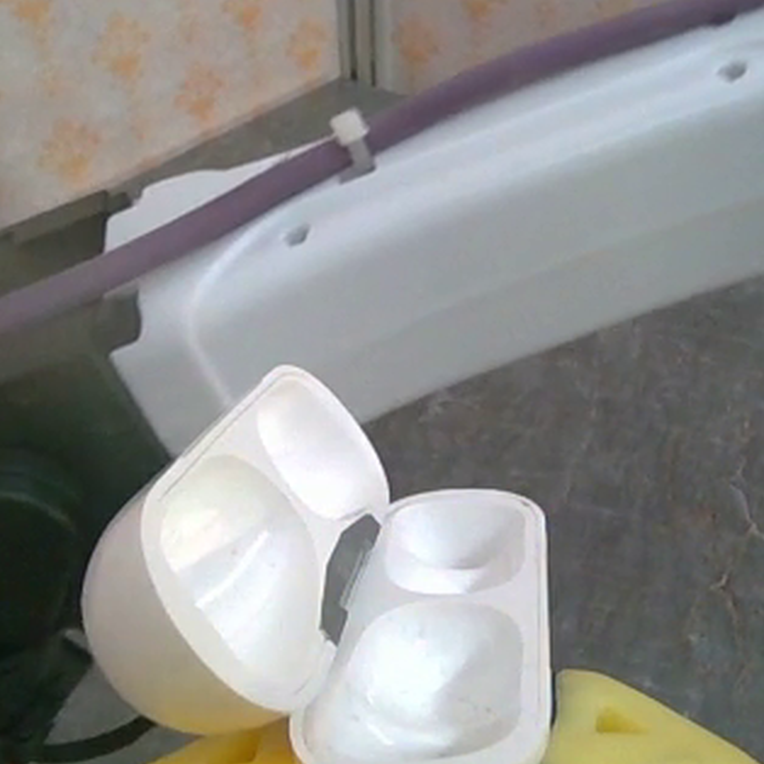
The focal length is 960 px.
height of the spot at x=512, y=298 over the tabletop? around 26.3cm
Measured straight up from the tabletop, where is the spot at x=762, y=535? around 0.0cm
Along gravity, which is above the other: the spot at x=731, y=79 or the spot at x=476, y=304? the spot at x=731, y=79
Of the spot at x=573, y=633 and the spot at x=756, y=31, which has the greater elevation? the spot at x=756, y=31
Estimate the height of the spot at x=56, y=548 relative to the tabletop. around 22.8cm
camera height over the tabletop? around 37.8cm
